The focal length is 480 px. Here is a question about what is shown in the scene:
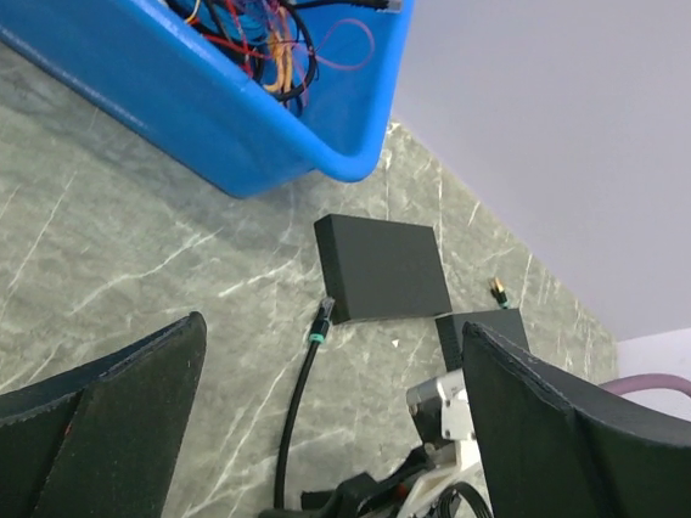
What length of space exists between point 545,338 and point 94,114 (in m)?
0.651

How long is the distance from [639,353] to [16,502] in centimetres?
105.6

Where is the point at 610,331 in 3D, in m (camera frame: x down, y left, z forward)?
(0.142, -0.518, 0.916)

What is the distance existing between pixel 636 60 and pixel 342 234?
0.371 meters

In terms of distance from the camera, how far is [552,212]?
69.9 cm

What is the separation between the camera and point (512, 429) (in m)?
0.100

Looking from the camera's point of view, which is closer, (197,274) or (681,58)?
(197,274)

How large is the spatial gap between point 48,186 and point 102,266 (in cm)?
6.0

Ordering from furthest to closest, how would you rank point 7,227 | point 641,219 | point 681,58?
1. point 641,219
2. point 681,58
3. point 7,227

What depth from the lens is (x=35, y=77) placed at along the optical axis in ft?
1.046

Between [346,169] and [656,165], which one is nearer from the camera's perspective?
[346,169]

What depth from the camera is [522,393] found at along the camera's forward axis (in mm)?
96

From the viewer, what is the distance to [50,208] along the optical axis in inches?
11.75

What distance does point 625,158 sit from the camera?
1.981 feet

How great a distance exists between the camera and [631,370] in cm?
90.3

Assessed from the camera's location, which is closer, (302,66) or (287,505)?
(287,505)

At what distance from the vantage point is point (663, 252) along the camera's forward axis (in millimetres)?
726

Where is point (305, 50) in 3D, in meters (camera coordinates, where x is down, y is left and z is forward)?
(-0.197, 0.037, 0.456)

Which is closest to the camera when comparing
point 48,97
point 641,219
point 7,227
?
point 7,227

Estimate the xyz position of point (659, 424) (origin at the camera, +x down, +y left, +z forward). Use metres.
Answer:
(0.026, -0.049, 0.072)

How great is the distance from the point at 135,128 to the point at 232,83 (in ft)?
0.401

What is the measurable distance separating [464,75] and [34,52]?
0.425 m

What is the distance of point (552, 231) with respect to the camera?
73.1 centimetres
